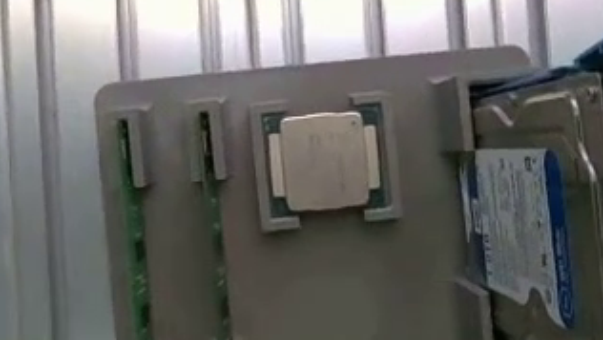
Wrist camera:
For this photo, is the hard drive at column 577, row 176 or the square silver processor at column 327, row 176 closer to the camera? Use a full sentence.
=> Depth-wise, of the hard drive at column 577, row 176 and the square silver processor at column 327, row 176, the nearer is the hard drive.
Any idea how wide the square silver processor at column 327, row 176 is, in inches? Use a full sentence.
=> The real width of the square silver processor at column 327, row 176 is roughly 1.5 in.
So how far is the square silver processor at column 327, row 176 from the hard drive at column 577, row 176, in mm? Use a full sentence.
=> In the real scene, the square silver processor at column 327, row 176 and the hard drive at column 577, row 176 are separated by 133 mm, point to point.
